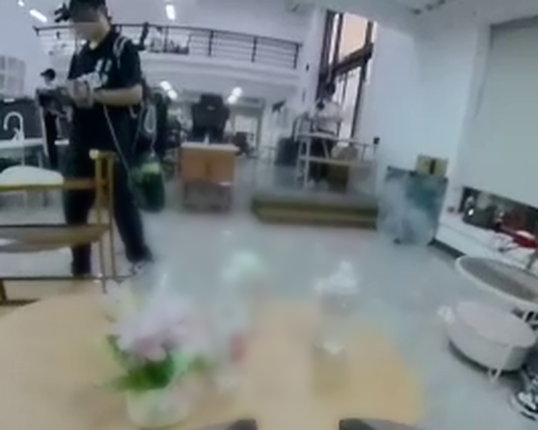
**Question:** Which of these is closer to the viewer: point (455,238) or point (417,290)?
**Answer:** point (417,290)

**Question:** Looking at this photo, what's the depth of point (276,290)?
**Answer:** 1.79 metres

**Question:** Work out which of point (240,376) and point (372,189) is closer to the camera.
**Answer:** point (240,376)

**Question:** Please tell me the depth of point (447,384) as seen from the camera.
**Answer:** 1.07 metres

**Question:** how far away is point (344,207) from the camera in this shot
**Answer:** 3.54 metres

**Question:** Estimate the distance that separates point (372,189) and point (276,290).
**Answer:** 3.07 metres

